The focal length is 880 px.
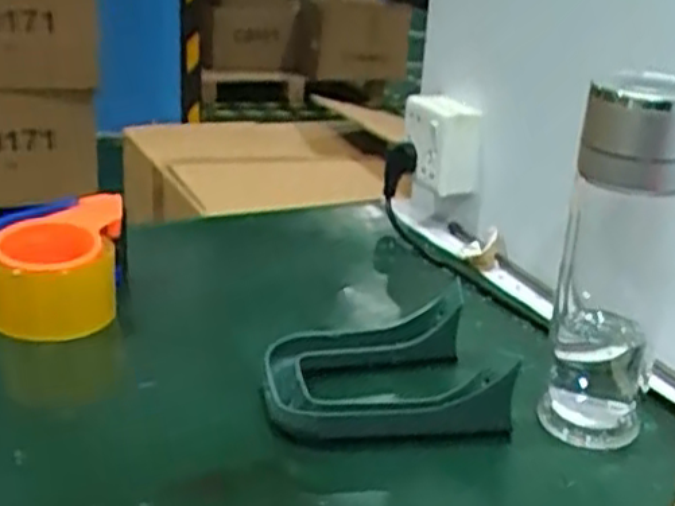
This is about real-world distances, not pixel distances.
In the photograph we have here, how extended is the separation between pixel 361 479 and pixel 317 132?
2.628 ft

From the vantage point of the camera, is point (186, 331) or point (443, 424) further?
point (186, 331)

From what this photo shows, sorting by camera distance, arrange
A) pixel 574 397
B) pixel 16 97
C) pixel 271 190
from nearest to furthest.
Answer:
1. pixel 574 397
2. pixel 271 190
3. pixel 16 97

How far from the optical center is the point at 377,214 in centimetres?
96.2

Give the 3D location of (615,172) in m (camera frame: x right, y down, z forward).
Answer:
(0.168, -0.049, 0.525)

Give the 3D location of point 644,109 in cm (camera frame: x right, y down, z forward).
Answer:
(17.6, -8.2, 49.7)

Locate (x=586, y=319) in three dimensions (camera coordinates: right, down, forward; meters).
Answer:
(0.171, 0.046, 0.594)

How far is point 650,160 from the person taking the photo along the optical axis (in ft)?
1.669

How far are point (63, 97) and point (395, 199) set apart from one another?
5.446ft

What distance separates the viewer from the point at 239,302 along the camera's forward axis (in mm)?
803

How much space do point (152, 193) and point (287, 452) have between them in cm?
72.9

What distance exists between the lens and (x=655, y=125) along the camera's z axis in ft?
1.638

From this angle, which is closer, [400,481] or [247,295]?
[400,481]

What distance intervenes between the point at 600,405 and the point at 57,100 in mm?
2137

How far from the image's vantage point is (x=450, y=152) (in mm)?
887

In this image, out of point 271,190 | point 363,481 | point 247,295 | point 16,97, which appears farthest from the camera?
point 16,97

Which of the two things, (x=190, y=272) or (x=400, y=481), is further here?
(x=190, y=272)

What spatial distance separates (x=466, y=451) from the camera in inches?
22.65

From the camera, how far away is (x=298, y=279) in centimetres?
81.8

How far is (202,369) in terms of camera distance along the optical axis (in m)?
0.716

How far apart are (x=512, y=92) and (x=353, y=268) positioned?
31.3cm

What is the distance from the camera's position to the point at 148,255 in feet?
2.804

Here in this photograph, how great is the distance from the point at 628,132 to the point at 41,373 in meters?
0.493
